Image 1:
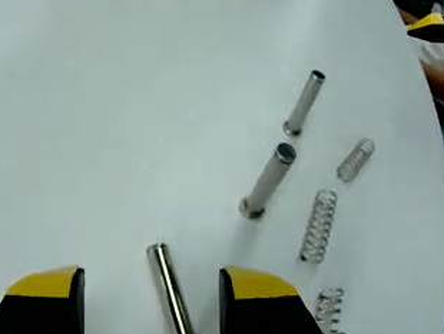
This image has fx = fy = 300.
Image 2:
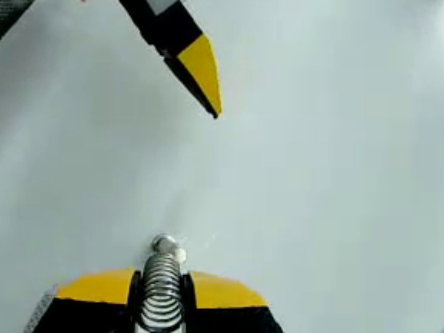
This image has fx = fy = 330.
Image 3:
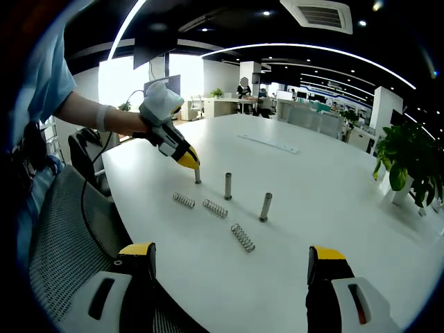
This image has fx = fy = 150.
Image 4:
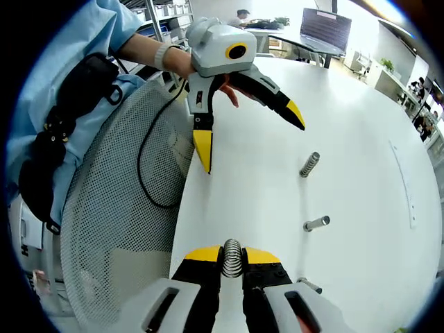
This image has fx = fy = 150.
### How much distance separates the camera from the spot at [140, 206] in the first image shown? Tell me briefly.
About 17.7 centimeters.

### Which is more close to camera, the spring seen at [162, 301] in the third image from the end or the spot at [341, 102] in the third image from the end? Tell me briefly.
the spring seen at [162, 301] in the third image from the end

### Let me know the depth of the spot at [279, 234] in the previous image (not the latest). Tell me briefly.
23.0 centimeters.

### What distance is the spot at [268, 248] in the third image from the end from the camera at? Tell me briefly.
24.7 centimeters.

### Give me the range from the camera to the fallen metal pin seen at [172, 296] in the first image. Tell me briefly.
14.7 centimeters from the camera.

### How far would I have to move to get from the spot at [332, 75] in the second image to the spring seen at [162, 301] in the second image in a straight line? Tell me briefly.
Roughly 26.2 centimeters in a straight line.

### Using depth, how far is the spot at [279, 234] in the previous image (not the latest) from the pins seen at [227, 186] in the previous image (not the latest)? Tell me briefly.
~13.3 centimeters

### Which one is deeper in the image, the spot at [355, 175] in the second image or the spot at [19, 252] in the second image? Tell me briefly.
The spot at [355, 175] in the second image.

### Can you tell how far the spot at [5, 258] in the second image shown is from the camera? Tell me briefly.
Somewhere near 18.8 centimeters.

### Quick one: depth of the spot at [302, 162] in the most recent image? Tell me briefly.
Looks like 24.1 centimeters.

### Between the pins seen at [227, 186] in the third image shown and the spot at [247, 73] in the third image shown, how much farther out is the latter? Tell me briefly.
Roughly 393.1 centimeters farther from the camera.

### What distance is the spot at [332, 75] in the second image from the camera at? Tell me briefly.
Estimated at 29.1 centimeters.

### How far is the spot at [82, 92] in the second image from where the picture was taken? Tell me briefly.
It's 22.1 centimeters away.

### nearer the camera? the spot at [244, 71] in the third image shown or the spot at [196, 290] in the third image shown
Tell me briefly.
The spot at [196, 290] in the third image shown.

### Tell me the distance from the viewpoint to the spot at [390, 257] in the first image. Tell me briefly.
I'd say 19.8 centimeters.

